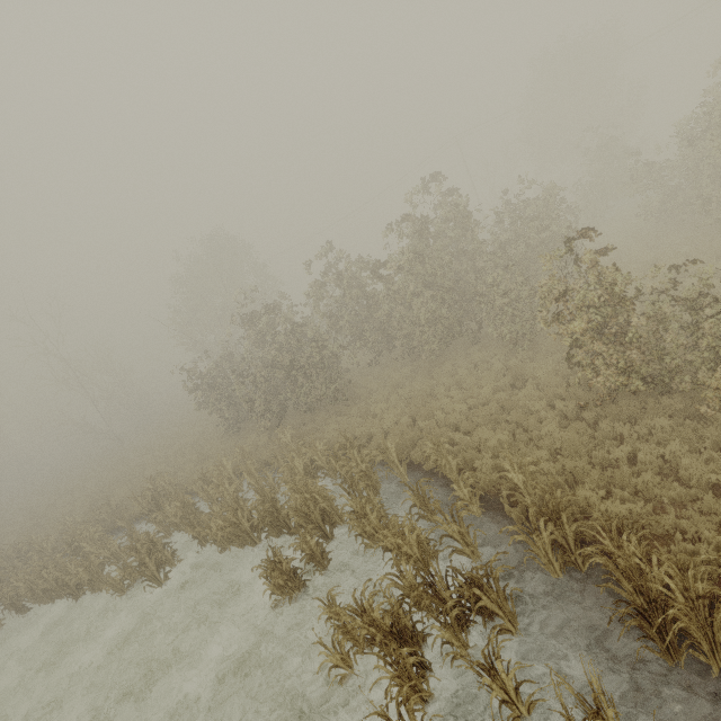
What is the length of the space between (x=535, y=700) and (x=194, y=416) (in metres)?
31.9

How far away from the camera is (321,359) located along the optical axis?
665 inches

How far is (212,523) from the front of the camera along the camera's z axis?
1184cm

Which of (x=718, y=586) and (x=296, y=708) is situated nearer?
(x=718, y=586)

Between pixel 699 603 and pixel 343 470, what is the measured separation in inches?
305

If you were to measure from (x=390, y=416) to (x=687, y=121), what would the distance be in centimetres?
1652

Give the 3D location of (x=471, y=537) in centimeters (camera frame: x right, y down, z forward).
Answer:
(250, 400, 812)

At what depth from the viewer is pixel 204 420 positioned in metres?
27.9

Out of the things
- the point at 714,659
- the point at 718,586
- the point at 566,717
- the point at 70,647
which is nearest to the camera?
the point at 566,717

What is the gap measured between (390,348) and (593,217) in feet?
59.3

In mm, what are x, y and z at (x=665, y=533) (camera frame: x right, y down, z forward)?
(5240, 2974, 6199)

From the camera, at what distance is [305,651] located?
795 centimetres

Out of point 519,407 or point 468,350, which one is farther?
point 468,350

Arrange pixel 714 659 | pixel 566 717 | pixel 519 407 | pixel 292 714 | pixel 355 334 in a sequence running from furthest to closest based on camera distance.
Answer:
pixel 355 334 > pixel 519 407 > pixel 292 714 > pixel 714 659 > pixel 566 717

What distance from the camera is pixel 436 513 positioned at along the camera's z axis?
29.0ft

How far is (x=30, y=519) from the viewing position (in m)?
25.5

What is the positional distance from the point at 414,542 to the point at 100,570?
1463 centimetres

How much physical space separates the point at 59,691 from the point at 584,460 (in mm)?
15946

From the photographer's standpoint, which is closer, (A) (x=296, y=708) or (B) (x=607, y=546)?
(B) (x=607, y=546)

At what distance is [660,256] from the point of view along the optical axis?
51.8 feet

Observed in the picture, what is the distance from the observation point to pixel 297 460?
1328 cm

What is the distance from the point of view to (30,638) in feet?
44.7
